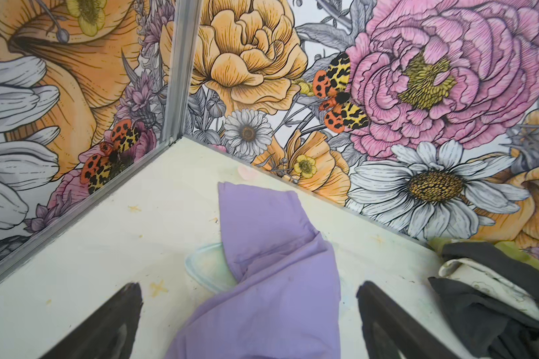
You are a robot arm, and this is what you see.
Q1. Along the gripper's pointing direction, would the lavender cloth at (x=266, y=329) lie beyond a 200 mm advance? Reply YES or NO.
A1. NO.

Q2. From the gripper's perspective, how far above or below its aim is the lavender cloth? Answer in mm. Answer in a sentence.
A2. The lavender cloth is 169 mm down.

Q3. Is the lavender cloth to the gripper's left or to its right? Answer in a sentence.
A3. The answer is right.

